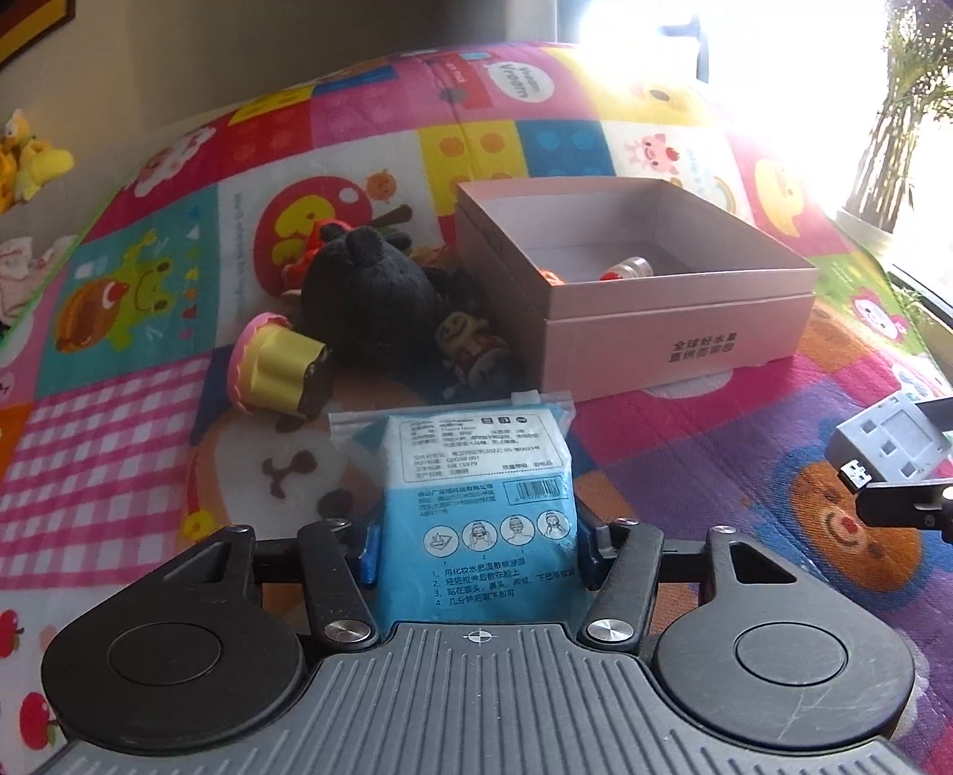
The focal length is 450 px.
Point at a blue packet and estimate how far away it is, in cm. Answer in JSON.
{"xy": [477, 501], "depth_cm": 11.6}
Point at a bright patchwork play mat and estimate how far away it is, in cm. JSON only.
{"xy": [149, 418], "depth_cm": 23.0}
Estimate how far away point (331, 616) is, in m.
0.065
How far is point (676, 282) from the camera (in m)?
0.192
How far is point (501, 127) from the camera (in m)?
0.382
